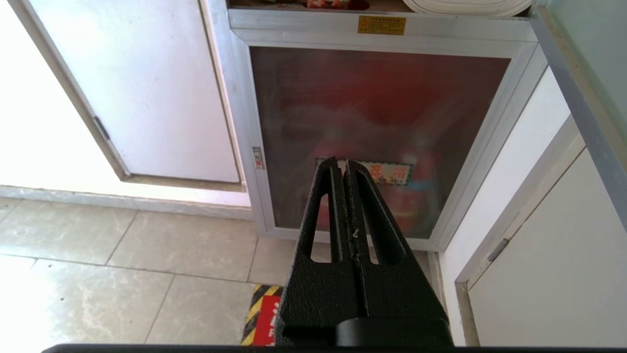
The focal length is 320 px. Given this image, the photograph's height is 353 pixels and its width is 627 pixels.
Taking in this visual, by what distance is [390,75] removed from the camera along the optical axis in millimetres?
709

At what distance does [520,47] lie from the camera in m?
0.637

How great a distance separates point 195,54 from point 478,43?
0.761m

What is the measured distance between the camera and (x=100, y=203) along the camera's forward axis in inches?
58.52

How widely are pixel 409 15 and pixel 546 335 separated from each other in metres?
0.673

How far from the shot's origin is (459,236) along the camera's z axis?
1036 mm

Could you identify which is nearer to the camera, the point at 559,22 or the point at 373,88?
the point at 559,22

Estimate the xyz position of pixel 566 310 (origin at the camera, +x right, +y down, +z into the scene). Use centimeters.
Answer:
(44.6, 23.7, 57.5)

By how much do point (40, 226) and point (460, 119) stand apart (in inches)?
68.97

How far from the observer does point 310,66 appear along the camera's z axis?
0.713 metres

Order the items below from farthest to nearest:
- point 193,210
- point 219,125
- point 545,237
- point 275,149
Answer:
1. point 193,210
2. point 219,125
3. point 275,149
4. point 545,237

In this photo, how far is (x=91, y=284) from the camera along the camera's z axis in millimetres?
1242

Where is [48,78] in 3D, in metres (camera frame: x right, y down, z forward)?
(-0.878, -0.324, 1.036)

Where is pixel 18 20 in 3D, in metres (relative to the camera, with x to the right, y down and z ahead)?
(-0.850, -0.446, 0.905)

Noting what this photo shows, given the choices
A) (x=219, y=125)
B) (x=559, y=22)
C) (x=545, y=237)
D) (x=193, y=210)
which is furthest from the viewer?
(x=193, y=210)

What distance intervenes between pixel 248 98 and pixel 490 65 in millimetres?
546

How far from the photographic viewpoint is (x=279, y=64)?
2.352 feet

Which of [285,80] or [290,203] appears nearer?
[285,80]

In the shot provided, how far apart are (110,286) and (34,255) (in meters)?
0.400

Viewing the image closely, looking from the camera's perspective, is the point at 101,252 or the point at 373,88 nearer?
the point at 373,88

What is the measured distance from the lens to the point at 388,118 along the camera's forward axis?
78.8 cm

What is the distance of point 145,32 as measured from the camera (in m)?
0.920

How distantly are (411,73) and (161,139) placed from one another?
0.954 metres
